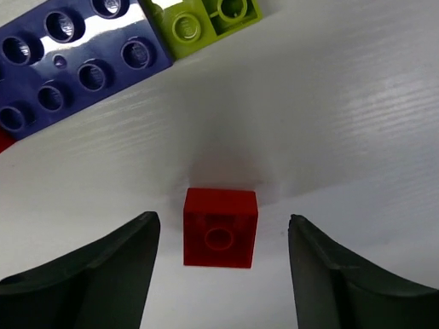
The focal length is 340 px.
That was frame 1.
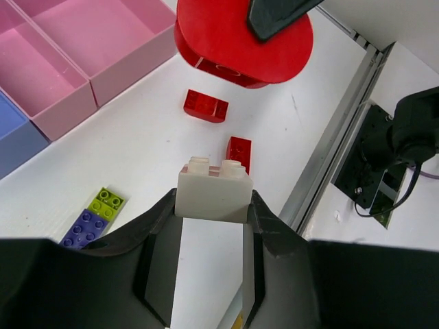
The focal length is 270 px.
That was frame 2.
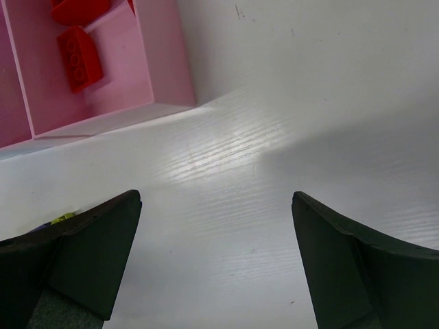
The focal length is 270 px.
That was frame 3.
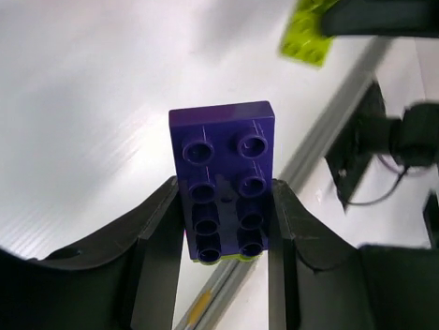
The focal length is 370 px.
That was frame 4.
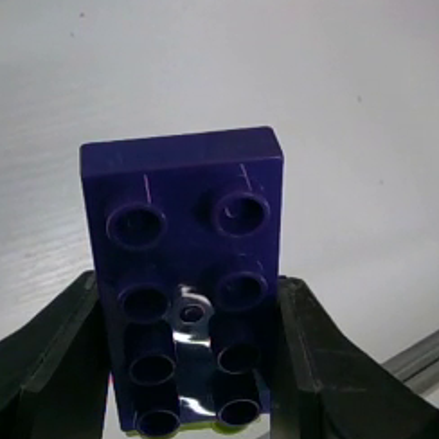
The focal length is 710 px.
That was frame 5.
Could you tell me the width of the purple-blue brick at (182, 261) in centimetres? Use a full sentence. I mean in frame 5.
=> Measured across, the purple-blue brick at (182, 261) comes to 3.1 centimetres.
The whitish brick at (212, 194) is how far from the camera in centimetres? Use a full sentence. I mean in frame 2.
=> The distance from the camera to the whitish brick at (212, 194) is 12.1 centimetres.
